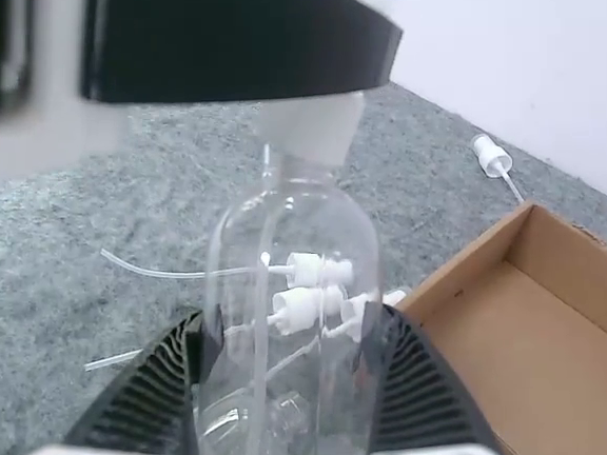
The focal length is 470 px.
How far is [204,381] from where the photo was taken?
0.115 m

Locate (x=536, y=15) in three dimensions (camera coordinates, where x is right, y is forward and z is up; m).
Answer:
(0.202, 0.407, 0.184)

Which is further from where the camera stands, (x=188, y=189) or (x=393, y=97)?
(x=393, y=97)

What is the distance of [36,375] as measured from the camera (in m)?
0.231

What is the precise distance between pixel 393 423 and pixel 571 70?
42.7cm

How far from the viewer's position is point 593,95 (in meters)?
0.409

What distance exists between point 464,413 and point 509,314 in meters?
0.240

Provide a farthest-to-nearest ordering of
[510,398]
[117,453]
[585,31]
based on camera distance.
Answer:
1. [585,31]
2. [510,398]
3. [117,453]

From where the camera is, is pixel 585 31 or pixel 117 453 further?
pixel 585 31

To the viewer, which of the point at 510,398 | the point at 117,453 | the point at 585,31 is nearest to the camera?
the point at 117,453

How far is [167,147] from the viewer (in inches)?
14.61

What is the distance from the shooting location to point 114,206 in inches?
12.56

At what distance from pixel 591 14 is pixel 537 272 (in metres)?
0.229

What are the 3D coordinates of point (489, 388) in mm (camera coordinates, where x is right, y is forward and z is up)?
(104, 267, -90)

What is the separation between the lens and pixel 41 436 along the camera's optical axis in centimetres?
21.3

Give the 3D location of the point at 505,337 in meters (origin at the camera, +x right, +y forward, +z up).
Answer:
(0.124, 0.291, -0.067)

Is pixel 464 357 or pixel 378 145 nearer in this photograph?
pixel 464 357

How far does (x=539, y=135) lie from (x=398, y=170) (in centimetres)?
16.0

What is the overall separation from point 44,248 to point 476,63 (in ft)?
1.320

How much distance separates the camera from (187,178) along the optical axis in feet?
1.144

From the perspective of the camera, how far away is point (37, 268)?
0.273 m

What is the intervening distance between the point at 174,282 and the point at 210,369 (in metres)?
0.180

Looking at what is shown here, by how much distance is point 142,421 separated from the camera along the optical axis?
0.086m
